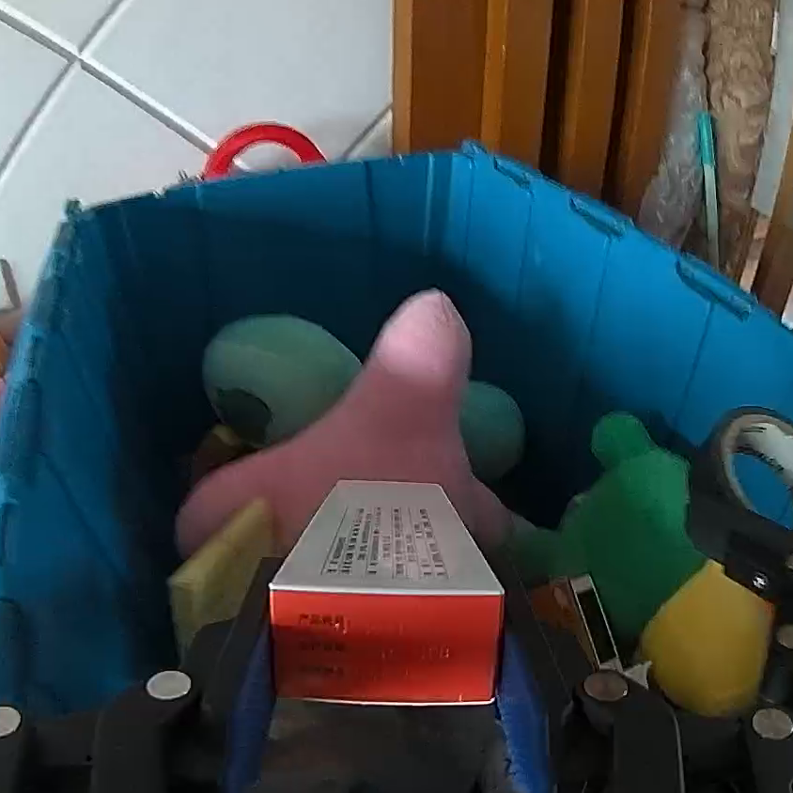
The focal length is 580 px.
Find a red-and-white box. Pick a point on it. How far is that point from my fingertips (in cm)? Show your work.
Where the fingertips would meet: at (380, 580), depth: about 13.1 cm
Red-and-white box: at (384, 600), depth: about 9.7 cm
Ahead = object depth - fingertip depth = 9.7 - 13.1 = -3.4 cm
Right of the fingertips: about 0.1 cm
Down from the fingertips: about -0.5 cm
Straight-line distance = sqrt(ahead^2 + right^2 + down^2) = sqrt((-3.4)^2 + 0.1^2 + (-0.5)^2) = 3.4 cm
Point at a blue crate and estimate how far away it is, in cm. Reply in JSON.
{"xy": [583, 317], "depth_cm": 43.1}
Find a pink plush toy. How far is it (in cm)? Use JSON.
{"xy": [395, 427], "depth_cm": 33.9}
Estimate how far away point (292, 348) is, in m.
0.405
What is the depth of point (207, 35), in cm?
62.4
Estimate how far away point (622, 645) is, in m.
0.302
